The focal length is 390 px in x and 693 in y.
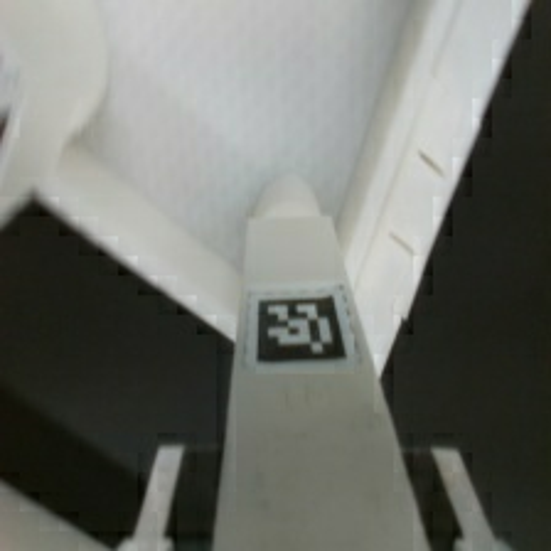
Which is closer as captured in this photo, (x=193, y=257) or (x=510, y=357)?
(x=193, y=257)

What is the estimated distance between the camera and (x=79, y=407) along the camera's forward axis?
0.202m

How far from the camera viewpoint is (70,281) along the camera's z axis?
0.187 meters

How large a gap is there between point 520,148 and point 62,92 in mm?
185

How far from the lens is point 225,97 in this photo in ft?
0.544

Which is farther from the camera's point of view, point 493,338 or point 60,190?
point 493,338

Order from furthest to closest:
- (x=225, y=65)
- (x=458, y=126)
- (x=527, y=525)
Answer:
(x=527, y=525), (x=225, y=65), (x=458, y=126)

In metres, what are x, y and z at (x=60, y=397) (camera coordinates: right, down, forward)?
(-0.113, 0.037, 0.201)

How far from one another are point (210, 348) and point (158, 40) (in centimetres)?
8.4

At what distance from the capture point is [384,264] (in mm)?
154

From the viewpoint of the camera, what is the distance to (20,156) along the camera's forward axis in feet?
0.400

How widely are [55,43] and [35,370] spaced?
0.110 metres

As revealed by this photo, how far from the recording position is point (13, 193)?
12.5cm

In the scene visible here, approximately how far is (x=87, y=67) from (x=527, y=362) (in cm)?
21.4

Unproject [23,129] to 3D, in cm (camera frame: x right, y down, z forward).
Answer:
(-7.8, -2.4, 11.8)

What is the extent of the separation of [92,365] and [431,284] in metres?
0.169

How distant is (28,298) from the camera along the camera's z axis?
0.189 meters

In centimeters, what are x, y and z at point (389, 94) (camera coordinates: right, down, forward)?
(4.3, -3.9, 15.1)

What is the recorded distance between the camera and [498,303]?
0.188m

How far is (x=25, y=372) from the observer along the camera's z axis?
0.649 ft

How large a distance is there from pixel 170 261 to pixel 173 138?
3.2 centimetres

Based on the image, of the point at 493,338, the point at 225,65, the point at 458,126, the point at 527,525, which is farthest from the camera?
the point at 527,525

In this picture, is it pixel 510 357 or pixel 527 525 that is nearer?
pixel 510 357
